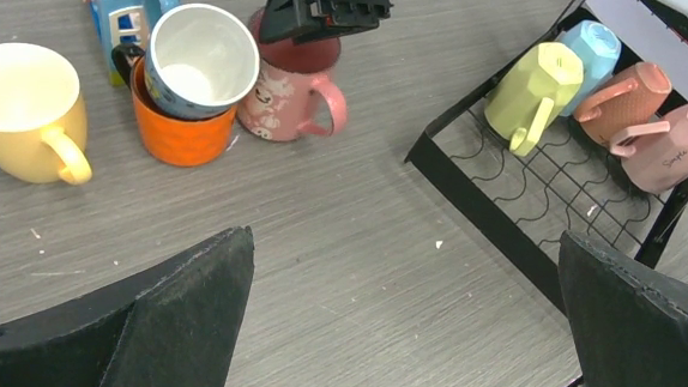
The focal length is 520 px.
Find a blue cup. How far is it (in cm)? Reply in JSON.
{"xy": [591, 40], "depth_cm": 61.7}
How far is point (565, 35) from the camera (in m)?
0.641
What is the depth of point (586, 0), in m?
0.931
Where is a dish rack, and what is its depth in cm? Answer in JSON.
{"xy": [545, 193], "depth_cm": 62.7}
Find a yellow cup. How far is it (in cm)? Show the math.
Location: (12, 89)
Opposite edges: (10, 44), (22, 179)
Size in the image = √((22 − 10)² + (179 − 44)²) = 136 px
True size ≈ 10.7 cm
Depth = focal length × true size / size in the image = 520 × 10.7 / 136 = 40.9 cm
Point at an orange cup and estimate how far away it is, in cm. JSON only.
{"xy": [186, 143], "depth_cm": 45.9}
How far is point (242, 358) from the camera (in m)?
0.439
